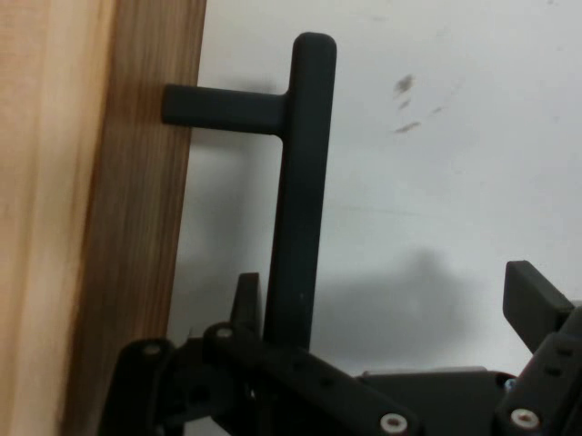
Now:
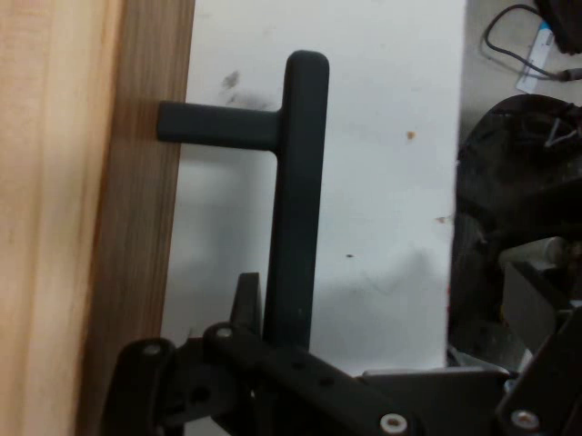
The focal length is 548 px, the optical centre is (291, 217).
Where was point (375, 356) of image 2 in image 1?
hidden
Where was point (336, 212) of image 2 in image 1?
[515, 222]
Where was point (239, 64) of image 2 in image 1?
[412, 70]
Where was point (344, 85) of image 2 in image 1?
[520, 91]
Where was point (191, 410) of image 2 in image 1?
on the gripper
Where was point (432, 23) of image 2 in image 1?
out of view
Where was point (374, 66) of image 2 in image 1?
[551, 72]
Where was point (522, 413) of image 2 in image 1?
on the gripper
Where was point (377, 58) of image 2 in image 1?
[555, 63]
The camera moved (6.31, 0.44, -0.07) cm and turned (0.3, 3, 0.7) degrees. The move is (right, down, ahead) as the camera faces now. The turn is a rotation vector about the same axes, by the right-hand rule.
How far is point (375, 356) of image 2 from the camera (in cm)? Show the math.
In image 1: hidden, so can't triangulate
Depth by eye ≈ 23.6 cm
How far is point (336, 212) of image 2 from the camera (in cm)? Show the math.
In image 1: (515, 222)
Lens distortion: small
Corrected for the turn = (515, 222) rotated by (-0.3, -3, -0.7) degrees = (482, 222)
Shift in x = 482 - 336 = 146 px
Pixels from centre = 482 - 291 = 191 px
Depth = (focal length · move right - pixels from centre · move ahead) / shift = (548 · 6.31 - 191 · (-0.07)) / 146 = (3457.88 - (-13.37)) / 146 = 3471.25 / 146 = 23.8 cm
